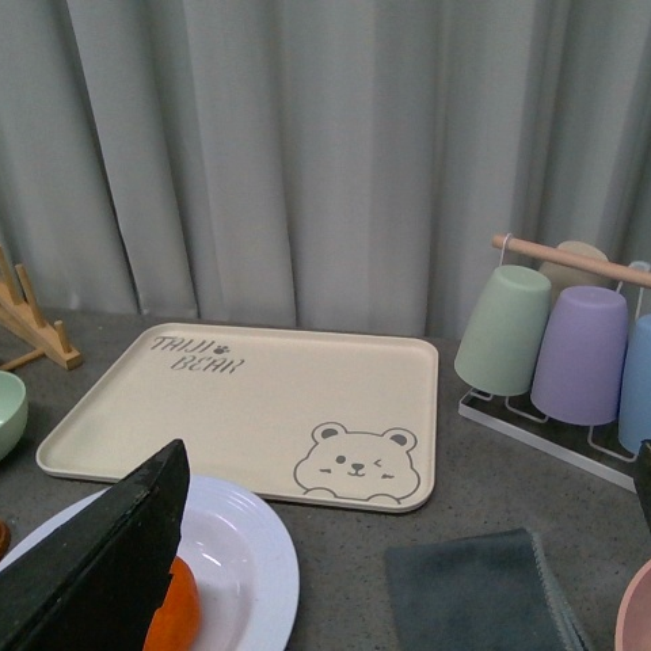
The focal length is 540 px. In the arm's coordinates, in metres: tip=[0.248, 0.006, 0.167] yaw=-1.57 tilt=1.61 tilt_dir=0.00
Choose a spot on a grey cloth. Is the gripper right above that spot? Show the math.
Grey cloth: at (484, 590)
Going straight down, the gripper lands: below the picture
Offset right in the picture ~ 0.076 m
Offset up in the picture ~ 0.179 m
Picture right, in the arm's axes = (cos(yaw), sin(yaw)) = (cos(-1.57), sin(-1.57)) = (0.001, -1.000)
Picture up, in the arm's axes = (-sin(yaw), cos(yaw)) = (1.000, 0.001)
Move = offset right * picture right + offset up * picture up = 0.076 * (0.001, -1.000) + 0.179 * (1.000, 0.001) = (0.179, -0.076) m
Target = tip + move = (0.248, 0.006) + (0.179, -0.076) = (0.427, -0.070) m
Length of the move = sqrt(0.179**2 + (-0.076)**2) = 0.194 m
Lined up (within 0.02 m)? 0.194 >= 0.02, so no
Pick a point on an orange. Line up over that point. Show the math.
Orange: at (174, 627)
Going straight down, the gripper lands: below the picture
Offset right in the picture ~ -0.127 m
Offset up in the picture ~ 0.128 m
Picture right, in the arm's axes = (cos(yaw), sin(yaw)) = (cos(-1.57), sin(-1.57)) = (0.001, -1.000)
Picture up, in the arm's axes = (-sin(yaw), cos(yaw)) = (1.000, 0.001)
Move = offset right * picture right + offset up * picture up = -0.127 * (0.001, -1.000) + 0.128 * (1.000, 0.001) = (0.128, 0.127) m
Target = tip + move = (0.248, 0.006) + (0.128, 0.127) = (0.376, 0.133) m
Length of the move = sqrt(0.128**2 + 0.127**2) = 0.180 m
Lined up before moving (within 0.02 m)? 0.180 >= 0.02, so no
